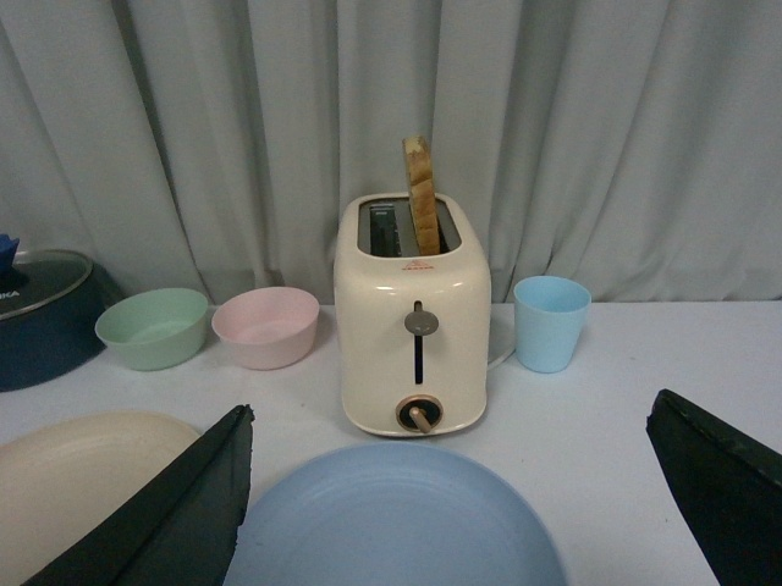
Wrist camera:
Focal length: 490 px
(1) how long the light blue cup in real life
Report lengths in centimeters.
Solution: Approx. 9.9cm
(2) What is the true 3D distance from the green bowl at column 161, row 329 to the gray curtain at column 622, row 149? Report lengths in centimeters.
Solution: Approx. 55.4cm
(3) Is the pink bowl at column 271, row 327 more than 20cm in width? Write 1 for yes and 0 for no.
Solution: 0
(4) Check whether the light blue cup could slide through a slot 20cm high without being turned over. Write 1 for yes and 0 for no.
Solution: 1
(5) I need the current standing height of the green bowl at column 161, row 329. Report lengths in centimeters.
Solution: Approx. 4.6cm
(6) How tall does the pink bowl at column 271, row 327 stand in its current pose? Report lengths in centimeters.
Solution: Approx. 4.6cm
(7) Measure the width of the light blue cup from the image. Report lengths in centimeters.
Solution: Approx. 6.3cm
